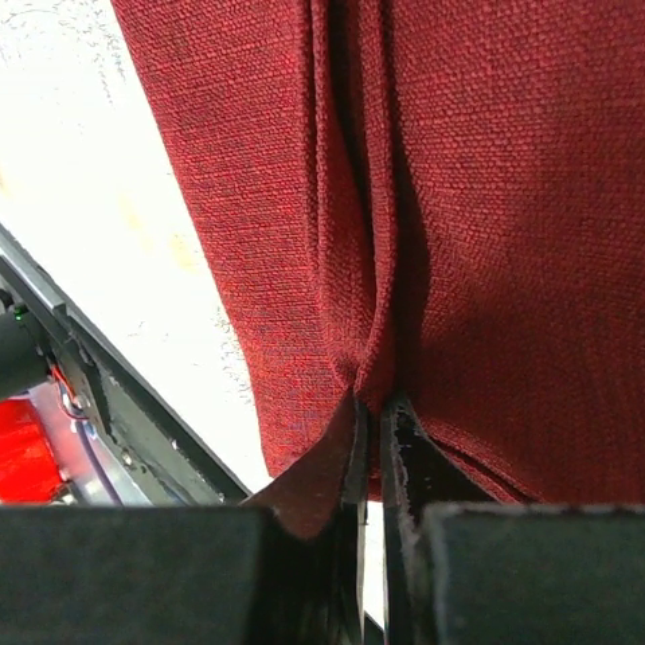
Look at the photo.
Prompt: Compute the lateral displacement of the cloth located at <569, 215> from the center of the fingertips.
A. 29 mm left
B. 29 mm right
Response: B

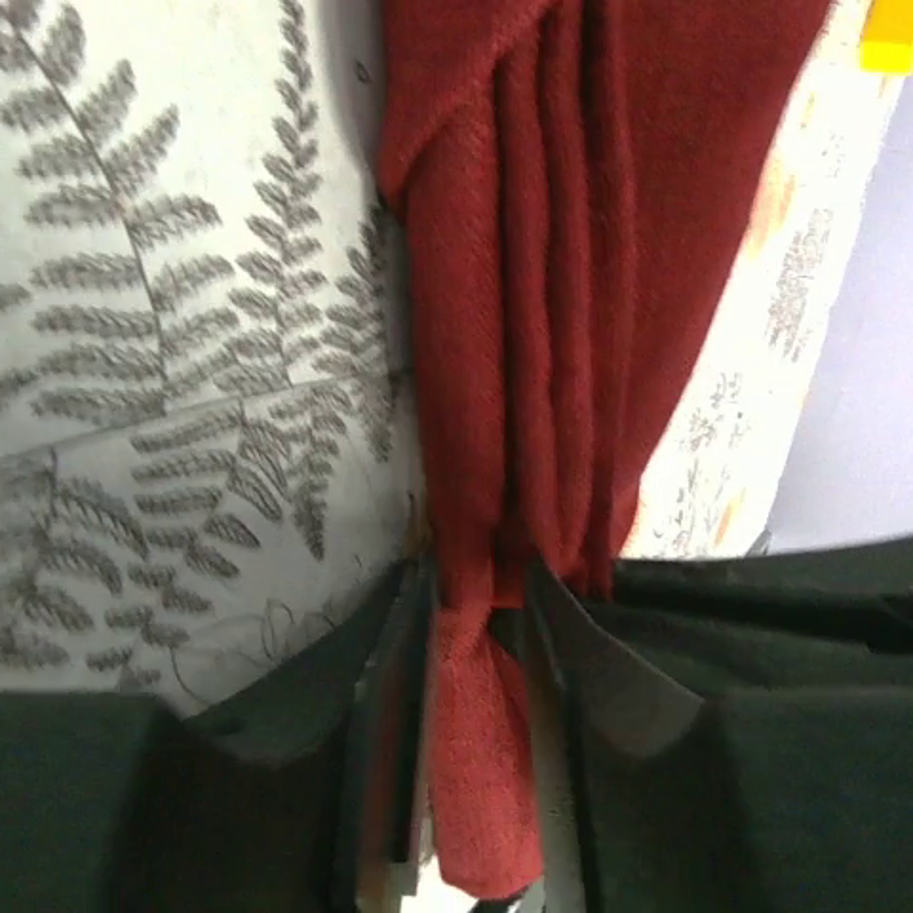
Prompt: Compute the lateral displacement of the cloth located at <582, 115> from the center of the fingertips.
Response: 18 mm right.

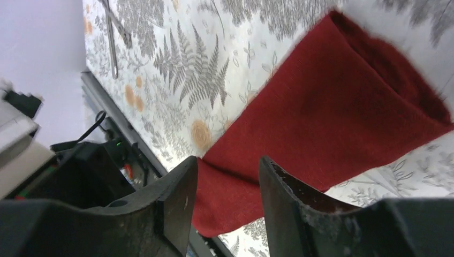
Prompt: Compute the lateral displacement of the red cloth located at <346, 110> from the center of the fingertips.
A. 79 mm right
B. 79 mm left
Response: A

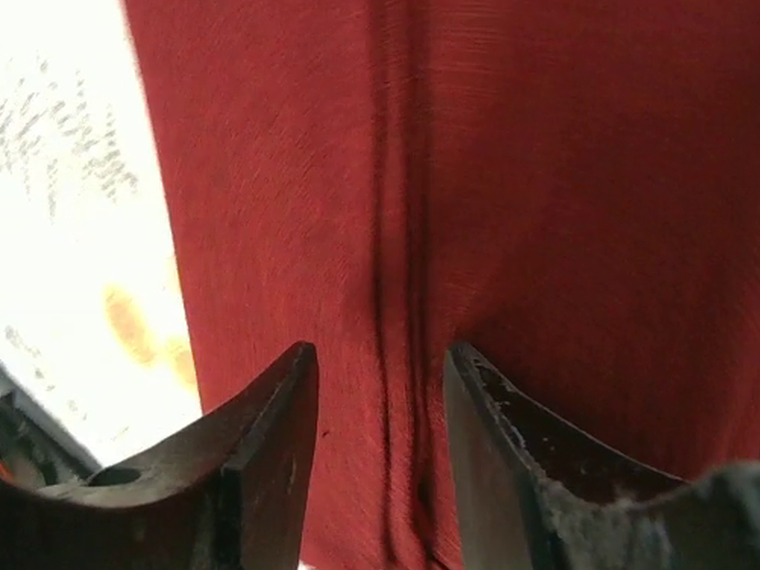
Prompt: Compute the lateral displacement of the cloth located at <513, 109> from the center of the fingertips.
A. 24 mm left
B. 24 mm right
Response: B

